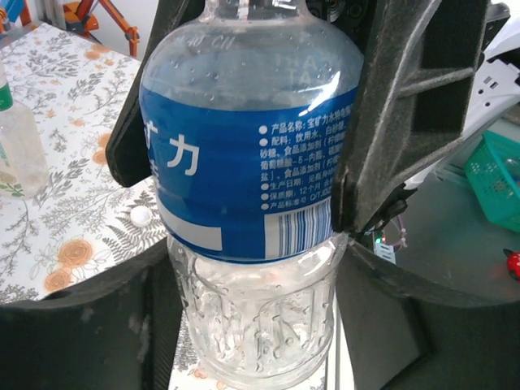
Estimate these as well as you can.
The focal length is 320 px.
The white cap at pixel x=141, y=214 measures 3.2 centimeters across.
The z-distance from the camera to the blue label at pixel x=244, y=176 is 7.0 centimeters.
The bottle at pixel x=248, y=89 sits 6.7 centimeters from the camera.
